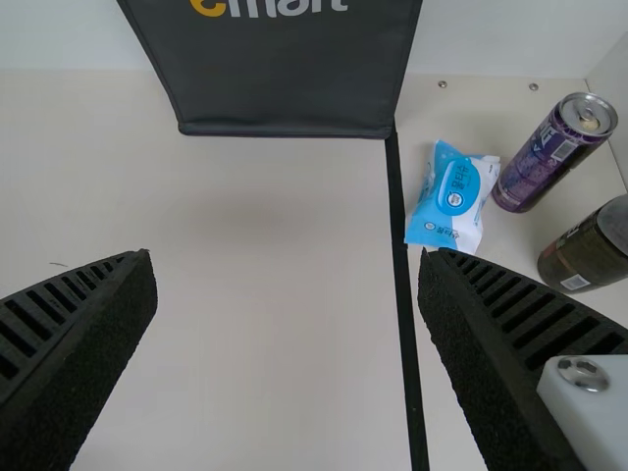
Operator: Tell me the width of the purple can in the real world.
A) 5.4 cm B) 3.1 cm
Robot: A) 5.4 cm
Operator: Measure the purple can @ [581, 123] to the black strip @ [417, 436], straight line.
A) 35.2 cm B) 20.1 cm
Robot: A) 35.2 cm
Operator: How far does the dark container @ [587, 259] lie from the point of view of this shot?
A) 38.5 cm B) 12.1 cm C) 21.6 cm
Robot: A) 38.5 cm
